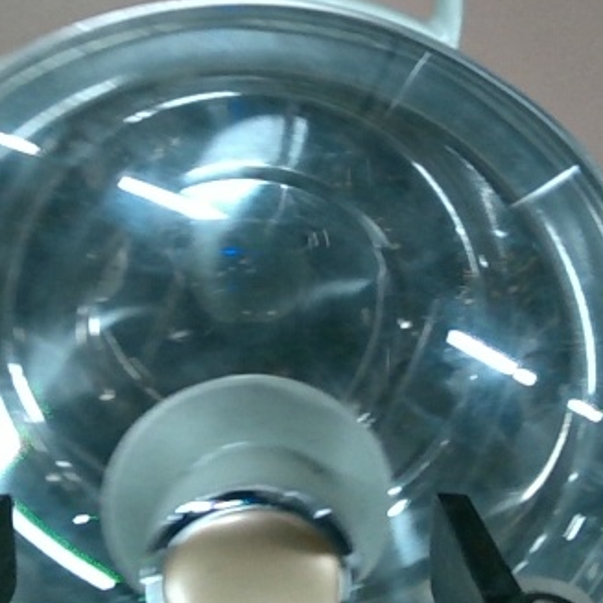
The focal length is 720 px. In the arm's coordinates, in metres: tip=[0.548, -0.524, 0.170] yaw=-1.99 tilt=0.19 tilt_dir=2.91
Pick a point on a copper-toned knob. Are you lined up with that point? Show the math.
Copper-toned knob: at (248, 589)
Spot straight below the gripper: (224, 510)
Gap right in the image ≈ 0.005 m
Gap up in the image ≈ -0.003 m
Image right, in the arm's axes = (cos(yaw), sin(yaw)) = (cos(-1.99), sin(-1.99)) = (-0.407, -0.913)
Image up, in the arm's axes = (-sin(yaw), cos(yaw)) = (0.913, -0.407)
Move = gap right × image right + gap up × image up = 0.005 × (-0.407, -0.913) + (-0.003) × (0.913, -0.407) = (-0.005, -0.003) m
Goal = tip + move = (0.548, -0.524) + (-0.005, -0.003) = (0.543, -0.527) m
Length of the move = √((-0.005)² + (-0.003)²) = 0.006 m
Lined up (within 0.02 m)? 0.006 < 0.02, so yes
